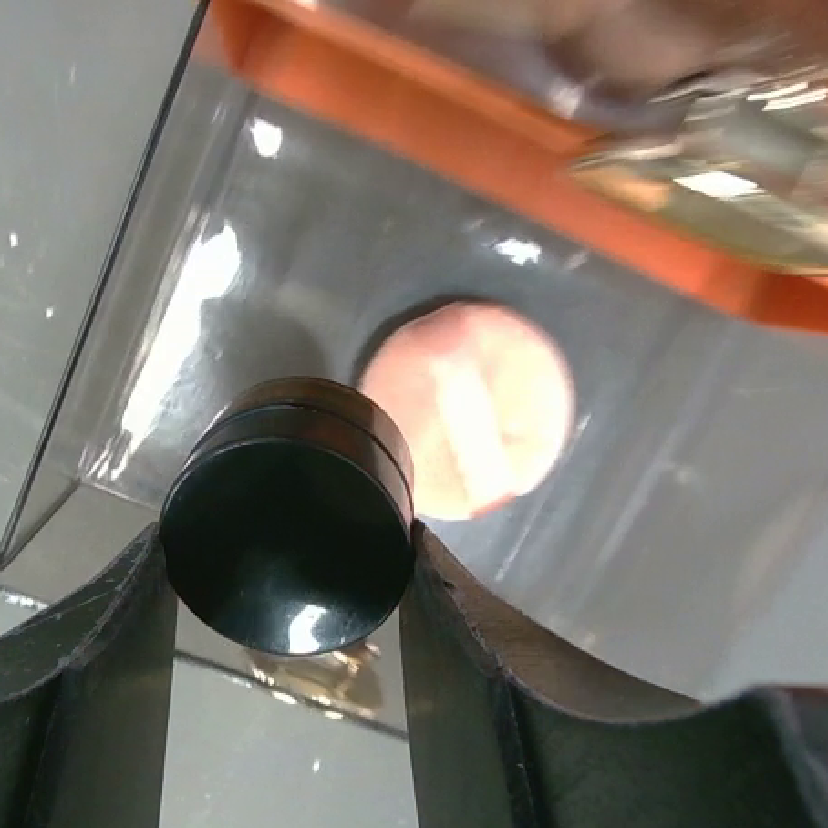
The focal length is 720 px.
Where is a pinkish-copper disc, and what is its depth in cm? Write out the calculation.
Pixel: (476, 387)
Endpoints: (434, 313), (518, 495)
Size in the image = √((518 - 434)² + (495 - 313)²) = 200 px
Actual size ≈ 5.8 cm
Depth = focal length · actual size / size in the image = 720 · 5.8 / 200 = 20.9 cm
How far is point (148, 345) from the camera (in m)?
0.20
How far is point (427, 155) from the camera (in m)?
0.19
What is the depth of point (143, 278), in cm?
19.8
